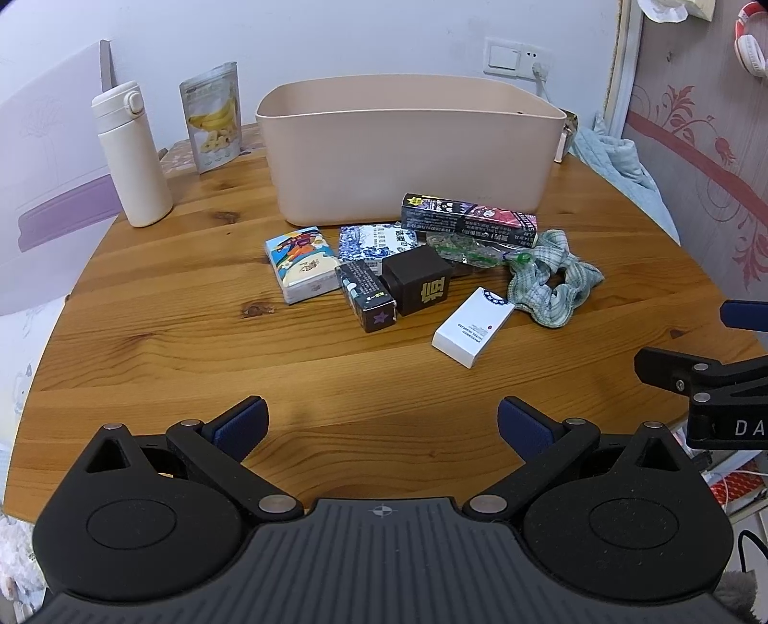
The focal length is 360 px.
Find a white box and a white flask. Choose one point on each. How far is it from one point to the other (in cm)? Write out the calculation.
White box: pixel (468, 330), depth ≈ 23.0 cm
White flask: pixel (124, 131), depth ≈ 27.0 cm
Gap in the image plane ≈ 39.4 cm
Depth gap = 27.0 − 23.0 = 4.0 cm
Total distance = √(gap in the image plane² + depth gap²) = √(39.4² + 4.0²) = 39.6 cm
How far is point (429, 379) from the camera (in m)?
0.22
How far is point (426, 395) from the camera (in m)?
0.21
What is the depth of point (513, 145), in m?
0.28
